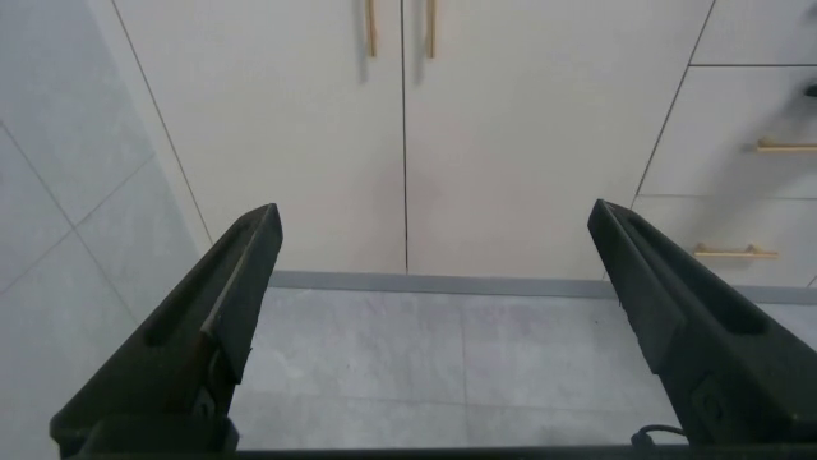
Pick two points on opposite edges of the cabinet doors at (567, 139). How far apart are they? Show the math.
Real size ≈ 42.2 cm
Edge pixels: (407, 139), (655, 139)
Apparent size = 655 − 407 = 248 px
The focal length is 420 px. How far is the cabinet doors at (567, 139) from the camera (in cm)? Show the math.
Distance from the camera = focal length × real size / apparent size = 420 × 42.2 / 248 = 71.5 cm
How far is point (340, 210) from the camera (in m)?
0.821
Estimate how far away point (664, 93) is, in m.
0.642
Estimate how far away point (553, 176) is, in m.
0.753
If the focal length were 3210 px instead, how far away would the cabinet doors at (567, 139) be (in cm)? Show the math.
Distance from the camera = focal length × real size / apparent size = 3210 × 42.2 / 248 = 546.2 cm
